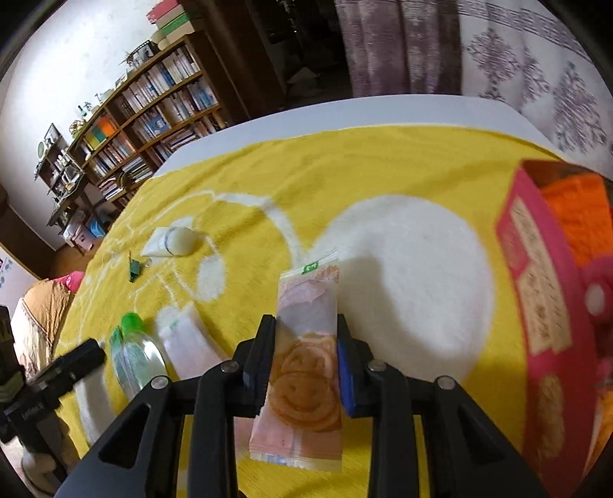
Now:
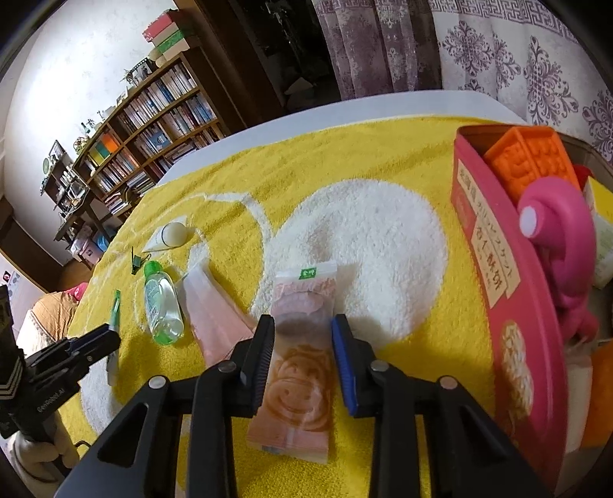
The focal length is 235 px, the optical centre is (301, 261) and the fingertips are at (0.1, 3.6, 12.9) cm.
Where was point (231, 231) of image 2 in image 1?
[251, 245]
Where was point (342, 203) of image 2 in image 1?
[383, 222]
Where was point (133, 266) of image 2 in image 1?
[131, 272]
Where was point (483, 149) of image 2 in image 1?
[541, 188]
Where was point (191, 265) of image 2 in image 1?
[201, 283]
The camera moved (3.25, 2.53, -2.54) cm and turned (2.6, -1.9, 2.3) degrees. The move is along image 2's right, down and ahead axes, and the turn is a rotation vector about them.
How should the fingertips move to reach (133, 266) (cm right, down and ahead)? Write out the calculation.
Same point in image 1: (131, 272)
Lens distortion: too large to triangulate
Depth ≈ 25.5 cm
Right of the camera ≈ -22.4 cm
Down from the camera ≈ 0.7 cm
From the fingertips = (right, down, depth) - fingertips = (-22.4, 0.7, 25.5) - (0.1, 3.6, 12.9) = (-22.5, -2.9, 12.6) cm
Between the fingers? no
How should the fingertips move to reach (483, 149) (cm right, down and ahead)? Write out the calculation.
Same point in image 1: (541, 188)
Lens distortion: too large to triangulate
Depth ≈ 11.7 cm
Right of the camera ≈ 13.2 cm
Down from the camera ≈ -8.1 cm
From the fingertips = (right, down, depth) - fingertips = (13.2, -8.1, 11.7) - (0.1, 3.6, 12.9) = (13.1, -11.7, -1.2) cm
Between the fingers? no
